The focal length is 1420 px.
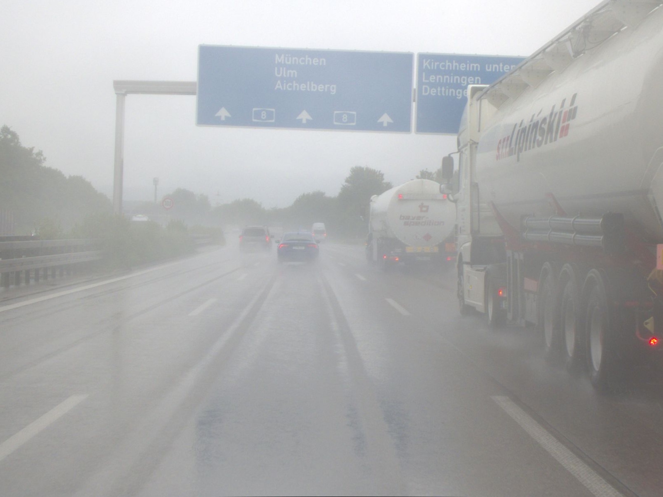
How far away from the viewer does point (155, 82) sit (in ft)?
214

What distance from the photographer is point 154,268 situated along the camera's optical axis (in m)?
65.6

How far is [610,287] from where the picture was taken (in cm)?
1000

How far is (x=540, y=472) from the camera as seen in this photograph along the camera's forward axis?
9.28 meters

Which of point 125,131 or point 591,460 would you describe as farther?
point 125,131

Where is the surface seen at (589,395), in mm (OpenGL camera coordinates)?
(1802, -1018, -9917)

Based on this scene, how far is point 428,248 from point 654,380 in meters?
38.3

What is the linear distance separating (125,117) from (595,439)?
56.7 metres

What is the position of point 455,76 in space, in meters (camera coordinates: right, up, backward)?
(5.74, 7.93, -65.82)

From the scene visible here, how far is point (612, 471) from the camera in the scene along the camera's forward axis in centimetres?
986

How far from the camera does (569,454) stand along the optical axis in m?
9.75

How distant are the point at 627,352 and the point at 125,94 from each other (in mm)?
54682

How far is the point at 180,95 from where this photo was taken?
65377 mm

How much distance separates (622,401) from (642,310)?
65 centimetres

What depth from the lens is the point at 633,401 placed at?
992 centimetres

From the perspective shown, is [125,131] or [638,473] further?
[125,131]

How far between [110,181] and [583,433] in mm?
56712

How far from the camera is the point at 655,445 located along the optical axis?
9892 mm

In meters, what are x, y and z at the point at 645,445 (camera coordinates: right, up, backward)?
(2.16, -1.35, -9.79)

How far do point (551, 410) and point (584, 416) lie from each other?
0.83 ft
